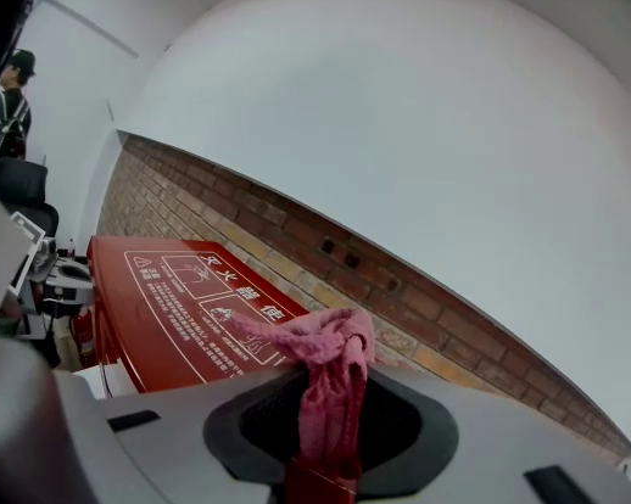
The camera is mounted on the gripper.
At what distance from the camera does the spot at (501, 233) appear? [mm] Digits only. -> 217
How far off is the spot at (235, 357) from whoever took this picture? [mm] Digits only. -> 119
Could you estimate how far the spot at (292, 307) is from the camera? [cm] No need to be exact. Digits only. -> 23
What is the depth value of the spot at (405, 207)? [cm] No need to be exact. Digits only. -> 28
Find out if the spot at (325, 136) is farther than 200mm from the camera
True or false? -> True.
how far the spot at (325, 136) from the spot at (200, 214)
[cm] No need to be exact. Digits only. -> 56
